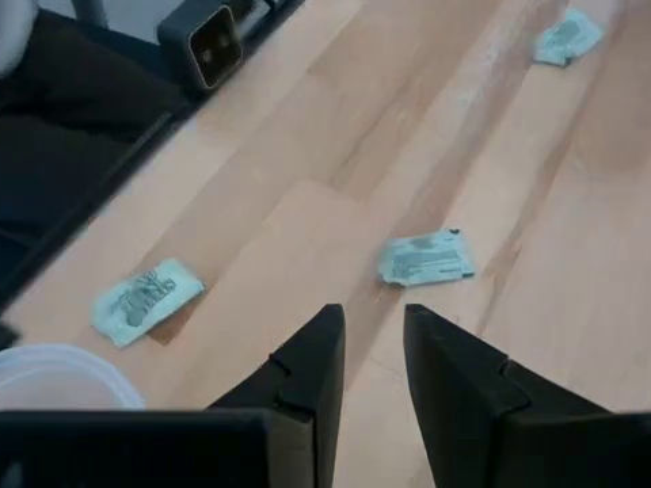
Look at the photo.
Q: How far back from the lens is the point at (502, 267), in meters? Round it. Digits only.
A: 0.25
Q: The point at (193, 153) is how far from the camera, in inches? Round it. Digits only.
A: 12
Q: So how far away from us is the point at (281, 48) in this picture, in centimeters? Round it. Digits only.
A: 34
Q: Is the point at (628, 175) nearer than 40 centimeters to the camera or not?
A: Yes
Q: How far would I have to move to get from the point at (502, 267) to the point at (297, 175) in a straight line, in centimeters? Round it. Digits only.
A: 14
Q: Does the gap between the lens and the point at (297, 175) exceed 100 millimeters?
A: Yes
